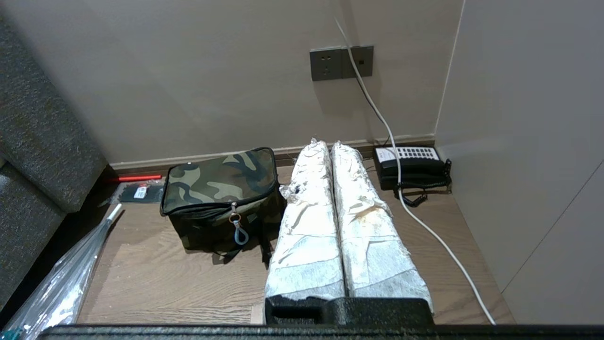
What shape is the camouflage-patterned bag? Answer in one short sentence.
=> The bag is roughly box-shaped.
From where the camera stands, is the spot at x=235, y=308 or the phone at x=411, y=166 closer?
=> The spot at x=235, y=308
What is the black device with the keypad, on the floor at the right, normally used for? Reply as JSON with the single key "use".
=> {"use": "making and receiving phone calls"}
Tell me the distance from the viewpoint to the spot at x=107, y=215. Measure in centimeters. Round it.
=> 101cm
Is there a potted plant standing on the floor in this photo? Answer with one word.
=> No
